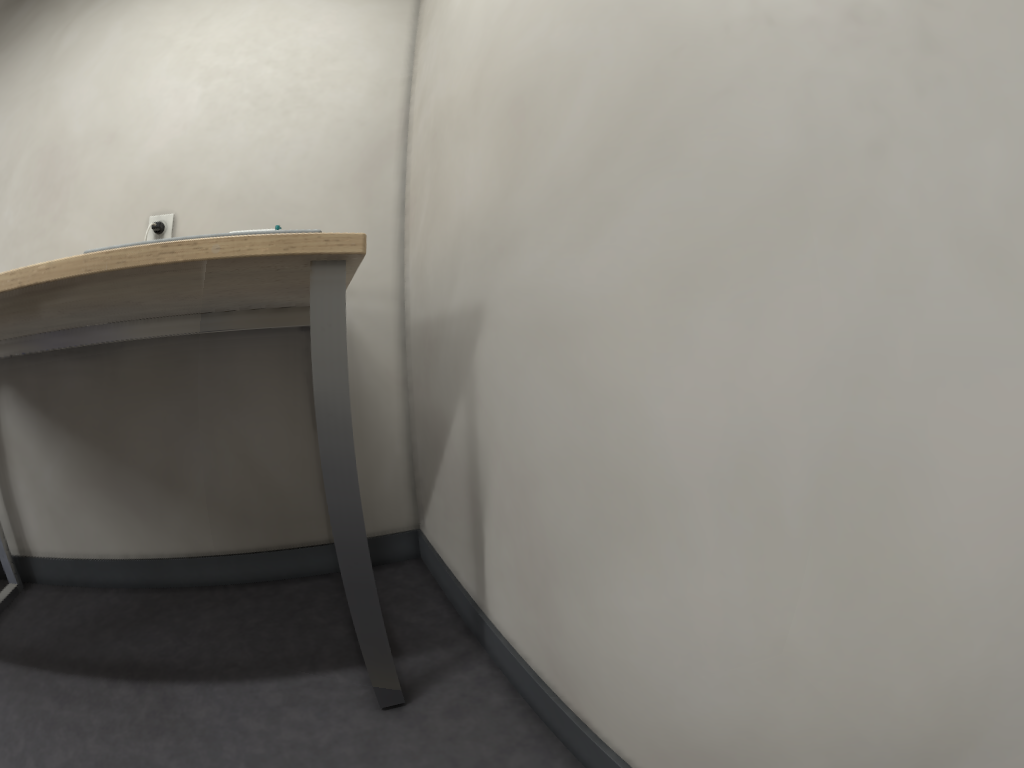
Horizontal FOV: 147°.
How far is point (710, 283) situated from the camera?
10.91 inches

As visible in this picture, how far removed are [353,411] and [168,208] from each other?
32.96 inches

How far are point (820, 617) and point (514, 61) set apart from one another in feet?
2.538

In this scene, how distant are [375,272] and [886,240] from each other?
1.137 metres

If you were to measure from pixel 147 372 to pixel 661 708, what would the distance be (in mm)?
1311

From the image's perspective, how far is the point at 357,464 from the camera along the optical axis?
1.091m

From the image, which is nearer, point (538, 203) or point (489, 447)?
point (538, 203)

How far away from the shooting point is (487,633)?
28.68 inches

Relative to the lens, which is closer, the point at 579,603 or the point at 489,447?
the point at 579,603

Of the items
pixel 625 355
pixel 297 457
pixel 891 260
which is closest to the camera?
pixel 891 260

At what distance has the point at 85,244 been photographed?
0.620 m

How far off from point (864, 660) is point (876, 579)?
6.7 cm

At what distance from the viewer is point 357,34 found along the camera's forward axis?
932 mm

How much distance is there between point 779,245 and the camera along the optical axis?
22.0 cm

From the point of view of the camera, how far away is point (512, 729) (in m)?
0.524

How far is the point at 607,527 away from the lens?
0.407m

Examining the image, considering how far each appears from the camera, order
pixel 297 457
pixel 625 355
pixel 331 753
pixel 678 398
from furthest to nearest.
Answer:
1. pixel 297 457
2. pixel 331 753
3. pixel 625 355
4. pixel 678 398

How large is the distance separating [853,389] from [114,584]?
165.3 cm

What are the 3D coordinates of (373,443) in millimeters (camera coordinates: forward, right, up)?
(1111, -404, -174)

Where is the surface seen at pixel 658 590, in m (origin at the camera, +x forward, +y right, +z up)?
(0.339, 0.144, -0.203)

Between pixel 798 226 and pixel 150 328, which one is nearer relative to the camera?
pixel 798 226

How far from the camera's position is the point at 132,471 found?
0.751 meters

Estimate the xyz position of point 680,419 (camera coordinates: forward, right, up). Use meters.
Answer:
(0.316, 0.142, -0.030)
